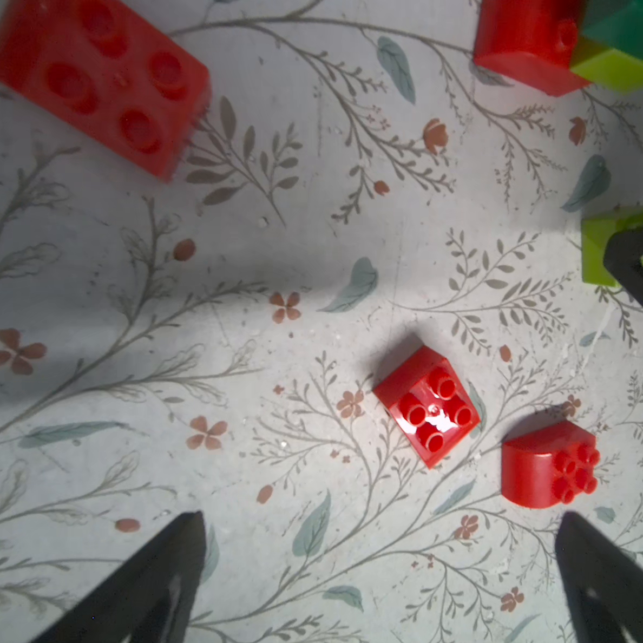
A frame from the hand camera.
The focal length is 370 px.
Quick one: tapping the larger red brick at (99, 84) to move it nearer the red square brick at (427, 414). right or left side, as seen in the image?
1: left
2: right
1
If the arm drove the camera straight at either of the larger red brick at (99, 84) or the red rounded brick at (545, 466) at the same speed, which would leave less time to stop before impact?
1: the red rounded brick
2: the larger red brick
2
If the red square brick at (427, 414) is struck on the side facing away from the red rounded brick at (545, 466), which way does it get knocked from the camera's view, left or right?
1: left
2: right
2
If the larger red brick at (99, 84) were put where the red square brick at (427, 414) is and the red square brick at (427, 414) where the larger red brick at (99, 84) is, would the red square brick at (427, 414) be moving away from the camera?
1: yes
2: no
2
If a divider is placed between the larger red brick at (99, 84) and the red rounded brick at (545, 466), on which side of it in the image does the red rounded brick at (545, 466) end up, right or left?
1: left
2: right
2
